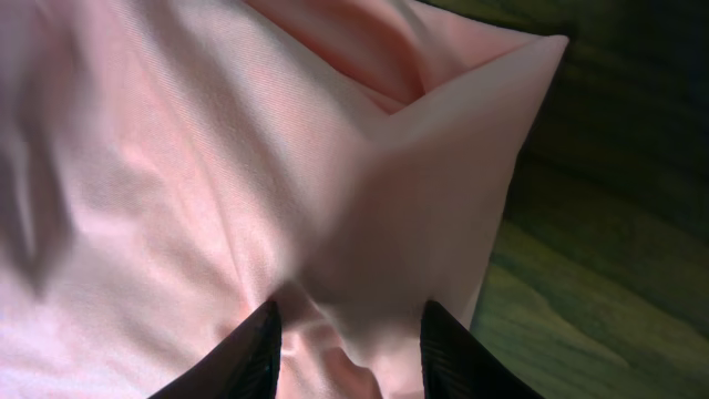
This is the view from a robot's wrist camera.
The pink cloth located at 259,147: left or right of the hand? Format: JSON

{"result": "left"}

would 50 mm of forward travel leave the gripper short of the pink cloth located at 259,147
Format: JSON

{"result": false}

